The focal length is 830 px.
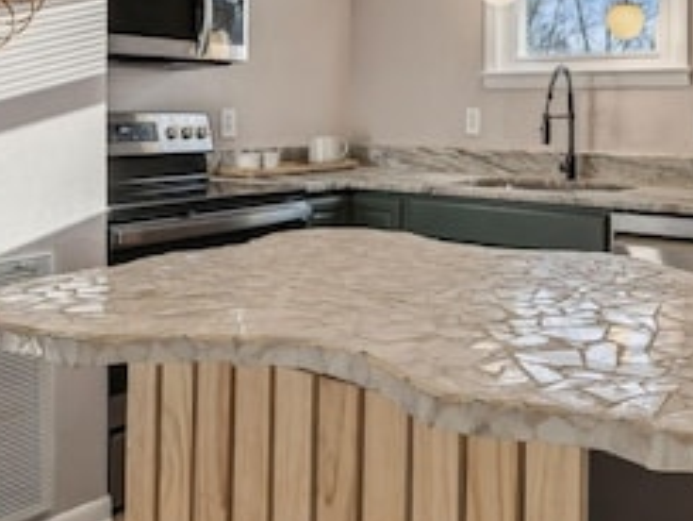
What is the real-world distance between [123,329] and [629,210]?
2.00 meters

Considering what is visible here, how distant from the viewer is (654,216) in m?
2.69

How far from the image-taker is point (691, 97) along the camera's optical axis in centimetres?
313

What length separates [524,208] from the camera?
305cm

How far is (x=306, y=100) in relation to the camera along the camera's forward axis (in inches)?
167

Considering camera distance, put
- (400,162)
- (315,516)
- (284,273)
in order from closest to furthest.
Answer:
(315,516) < (284,273) < (400,162)

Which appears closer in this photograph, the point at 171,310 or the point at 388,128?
the point at 171,310

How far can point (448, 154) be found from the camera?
4039 mm

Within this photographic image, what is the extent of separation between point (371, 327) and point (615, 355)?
0.32 m

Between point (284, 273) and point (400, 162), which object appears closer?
point (284, 273)

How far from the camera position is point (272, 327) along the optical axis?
1.15m

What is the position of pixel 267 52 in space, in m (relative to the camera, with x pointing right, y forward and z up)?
(-0.36, 4.03, 0.99)

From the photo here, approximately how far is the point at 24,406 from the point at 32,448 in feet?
0.42

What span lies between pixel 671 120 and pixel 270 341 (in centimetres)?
261

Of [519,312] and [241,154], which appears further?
[241,154]

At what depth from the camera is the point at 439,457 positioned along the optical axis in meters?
1.10

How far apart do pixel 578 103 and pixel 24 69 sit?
83.5 inches

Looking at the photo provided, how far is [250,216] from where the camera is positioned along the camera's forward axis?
316 cm

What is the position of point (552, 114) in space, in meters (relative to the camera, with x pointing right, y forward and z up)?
(0.92, 3.58, 0.64)

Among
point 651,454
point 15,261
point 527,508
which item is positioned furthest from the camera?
point 15,261

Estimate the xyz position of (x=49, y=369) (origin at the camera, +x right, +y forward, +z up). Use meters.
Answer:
(-0.81, 2.76, -0.29)

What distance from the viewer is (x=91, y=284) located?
1.50 meters

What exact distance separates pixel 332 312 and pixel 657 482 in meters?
0.50
